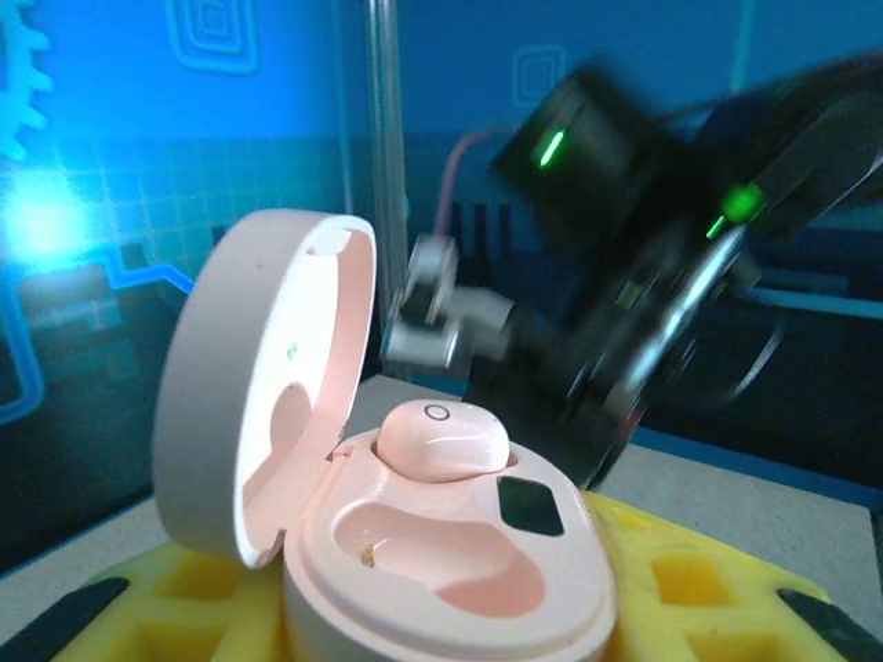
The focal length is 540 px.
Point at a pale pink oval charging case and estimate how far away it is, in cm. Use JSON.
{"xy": [513, 600], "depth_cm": 5.8}
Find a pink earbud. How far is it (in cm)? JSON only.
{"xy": [431, 442], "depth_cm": 8.0}
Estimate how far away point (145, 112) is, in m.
0.581
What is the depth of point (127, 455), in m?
0.629
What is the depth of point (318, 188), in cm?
79.9
